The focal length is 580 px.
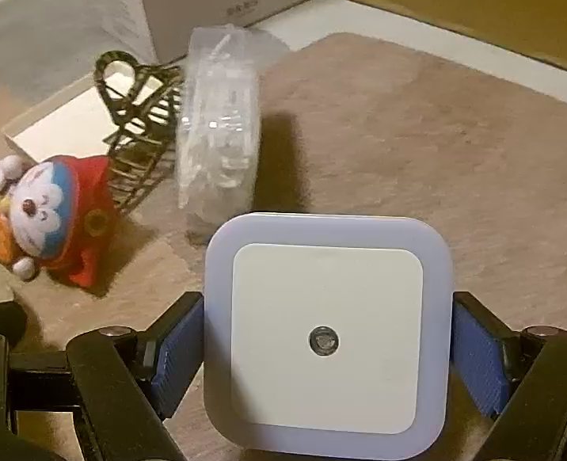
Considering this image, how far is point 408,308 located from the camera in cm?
12.6

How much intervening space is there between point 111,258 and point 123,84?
0.143 m

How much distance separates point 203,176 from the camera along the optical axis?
0.723ft

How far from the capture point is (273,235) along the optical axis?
0.438 ft

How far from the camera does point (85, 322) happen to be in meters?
0.218

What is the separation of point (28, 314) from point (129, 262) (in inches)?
1.89

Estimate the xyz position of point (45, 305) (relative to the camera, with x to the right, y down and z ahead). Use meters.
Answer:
(-0.097, 0.032, 0.228)

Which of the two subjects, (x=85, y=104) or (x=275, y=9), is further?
(x=275, y=9)

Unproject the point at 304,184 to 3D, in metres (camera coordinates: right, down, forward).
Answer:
(0.009, -0.020, 0.255)

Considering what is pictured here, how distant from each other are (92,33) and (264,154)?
21.6 centimetres

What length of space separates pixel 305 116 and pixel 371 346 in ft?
0.601

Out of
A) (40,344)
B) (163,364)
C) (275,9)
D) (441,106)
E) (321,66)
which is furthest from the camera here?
(275,9)

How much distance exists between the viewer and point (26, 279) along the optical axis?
9.36 inches

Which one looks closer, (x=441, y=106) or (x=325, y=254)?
(x=325, y=254)

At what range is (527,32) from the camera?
0.290 metres

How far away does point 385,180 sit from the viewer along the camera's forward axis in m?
0.250

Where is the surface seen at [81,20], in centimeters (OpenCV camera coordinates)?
(-16.2, -16.0, 42.7)

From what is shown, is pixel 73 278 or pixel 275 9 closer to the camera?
pixel 73 278

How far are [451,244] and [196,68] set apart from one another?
0.128 metres

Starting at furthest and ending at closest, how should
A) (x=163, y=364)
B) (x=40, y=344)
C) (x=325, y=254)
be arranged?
1. (x=40, y=344)
2. (x=325, y=254)
3. (x=163, y=364)

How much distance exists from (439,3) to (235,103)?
0.573 ft

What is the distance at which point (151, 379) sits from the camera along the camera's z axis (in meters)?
0.101

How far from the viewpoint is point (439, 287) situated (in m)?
0.125
